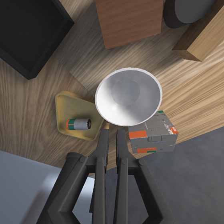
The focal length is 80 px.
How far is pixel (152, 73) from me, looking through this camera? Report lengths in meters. 0.160 meters.
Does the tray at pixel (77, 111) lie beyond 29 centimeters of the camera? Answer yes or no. No.
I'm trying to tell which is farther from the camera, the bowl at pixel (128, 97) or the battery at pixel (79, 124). The battery.
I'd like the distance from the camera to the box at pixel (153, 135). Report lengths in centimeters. 16.3 centimeters.
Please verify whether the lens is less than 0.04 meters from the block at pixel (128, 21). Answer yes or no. No.
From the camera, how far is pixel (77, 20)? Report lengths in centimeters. 12.3 centimeters.
